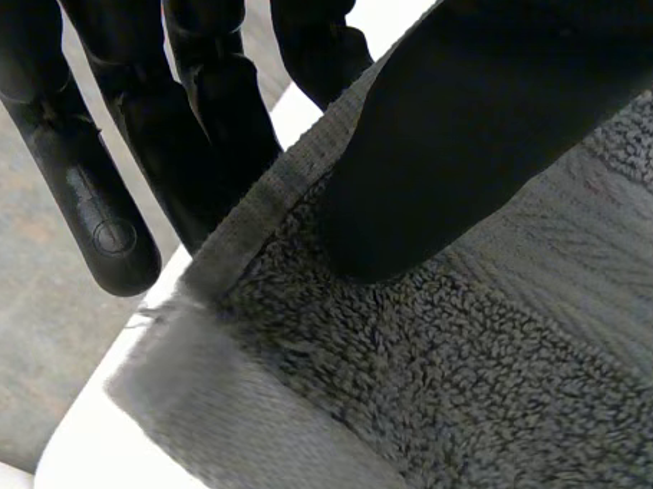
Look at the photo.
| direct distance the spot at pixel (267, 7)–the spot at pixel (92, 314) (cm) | 43.3 |
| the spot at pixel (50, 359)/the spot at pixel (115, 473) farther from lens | spot at pixel (50, 359) |
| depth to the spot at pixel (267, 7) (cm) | 70.6 |
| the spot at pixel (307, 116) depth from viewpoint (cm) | 61.9 |
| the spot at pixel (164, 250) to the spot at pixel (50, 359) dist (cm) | 18.7 |
